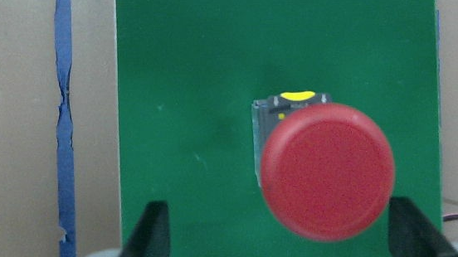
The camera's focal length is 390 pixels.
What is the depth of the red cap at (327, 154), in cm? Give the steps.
Real size: about 4.8 cm
Edge pixels: (327, 104), (327, 240)
Size in the image = 240 - 104 = 136 px
Distance from the camera = focal length * real size / size in the image = 390 * 4.8 / 136 = 13.8 cm
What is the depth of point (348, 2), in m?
0.181
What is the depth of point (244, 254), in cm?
17.7
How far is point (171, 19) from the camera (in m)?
0.173
